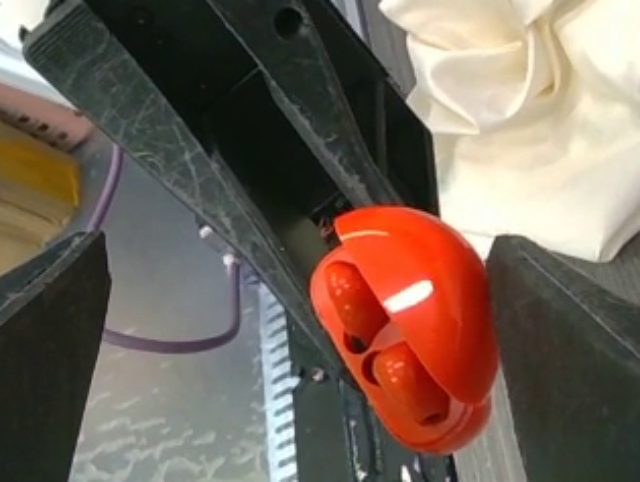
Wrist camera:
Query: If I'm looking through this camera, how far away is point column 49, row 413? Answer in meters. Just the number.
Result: 0.119
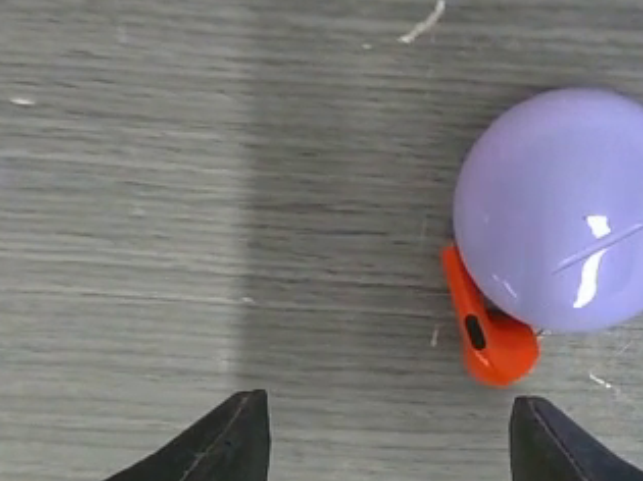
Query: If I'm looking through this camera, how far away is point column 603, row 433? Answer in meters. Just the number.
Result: 0.178
